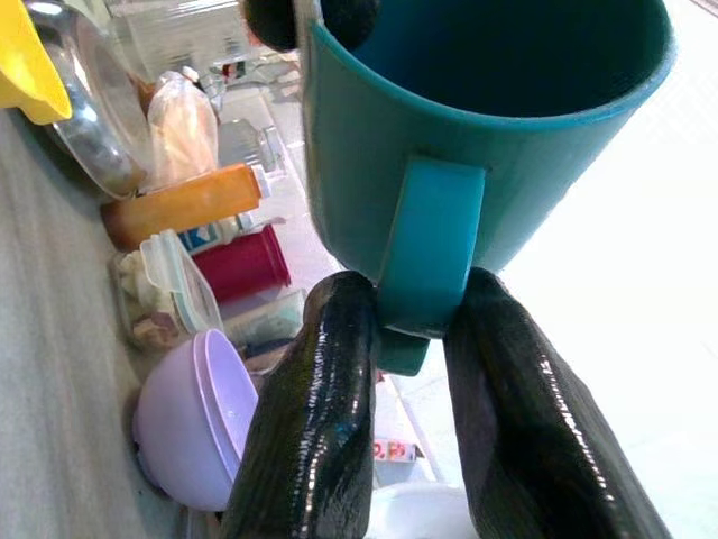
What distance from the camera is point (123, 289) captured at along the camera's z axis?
1.264ft

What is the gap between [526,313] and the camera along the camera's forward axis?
0.241 feet

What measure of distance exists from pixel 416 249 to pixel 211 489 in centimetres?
31.3

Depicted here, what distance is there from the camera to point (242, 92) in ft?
3.10

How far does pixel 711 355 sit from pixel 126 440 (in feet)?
2.53

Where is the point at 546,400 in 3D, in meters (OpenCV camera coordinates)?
(0.025, 0.018, 0.060)

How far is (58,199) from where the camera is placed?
14.97 inches

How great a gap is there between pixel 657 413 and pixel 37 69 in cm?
78.2

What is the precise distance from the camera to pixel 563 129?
0.252ft

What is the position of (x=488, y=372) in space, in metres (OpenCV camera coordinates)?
(0.019, 0.015, 0.066)

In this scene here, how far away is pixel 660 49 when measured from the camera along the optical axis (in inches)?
3.71

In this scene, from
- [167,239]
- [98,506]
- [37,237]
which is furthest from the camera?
[167,239]

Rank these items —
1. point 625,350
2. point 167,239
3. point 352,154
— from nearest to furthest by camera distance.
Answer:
point 352,154 → point 167,239 → point 625,350

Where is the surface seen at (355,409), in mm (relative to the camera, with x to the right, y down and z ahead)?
(0, 19, 61)

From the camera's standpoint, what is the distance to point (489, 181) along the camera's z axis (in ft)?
0.28

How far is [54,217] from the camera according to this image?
0.35 m

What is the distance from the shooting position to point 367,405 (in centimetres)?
6.3

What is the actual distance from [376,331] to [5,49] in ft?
0.99

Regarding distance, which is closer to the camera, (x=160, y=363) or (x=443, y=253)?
(x=443, y=253)

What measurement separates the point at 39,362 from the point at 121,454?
9.5 centimetres

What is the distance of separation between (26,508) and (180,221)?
0.31m

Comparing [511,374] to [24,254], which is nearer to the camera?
[511,374]

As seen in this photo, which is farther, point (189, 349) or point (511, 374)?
point (189, 349)
